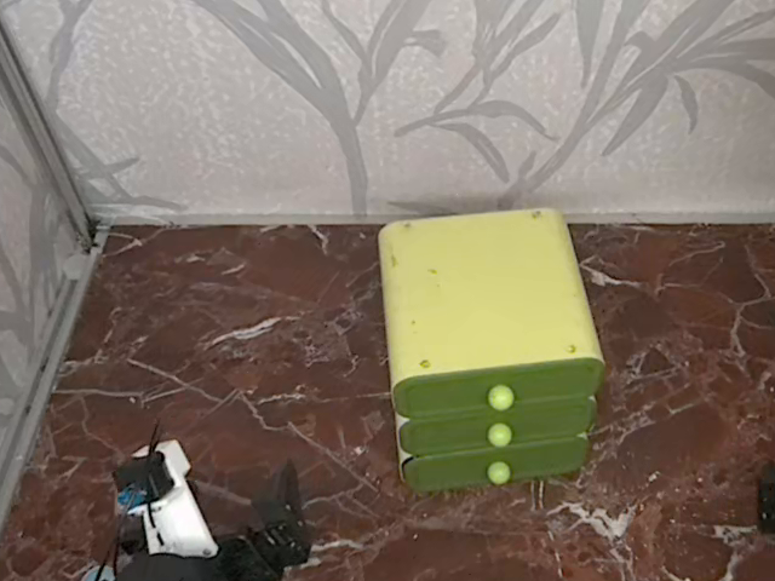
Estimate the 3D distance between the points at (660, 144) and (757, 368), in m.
0.322
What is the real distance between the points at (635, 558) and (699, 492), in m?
0.112
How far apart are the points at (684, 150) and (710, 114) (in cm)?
6.2
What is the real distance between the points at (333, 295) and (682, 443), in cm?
47.4
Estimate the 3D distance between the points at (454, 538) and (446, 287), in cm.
27.8
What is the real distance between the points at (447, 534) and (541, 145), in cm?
52.7
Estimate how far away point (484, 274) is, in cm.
88.4
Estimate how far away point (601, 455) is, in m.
1.002
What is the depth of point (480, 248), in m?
0.905
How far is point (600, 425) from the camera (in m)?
1.029
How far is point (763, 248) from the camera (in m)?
1.212
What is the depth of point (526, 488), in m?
0.980
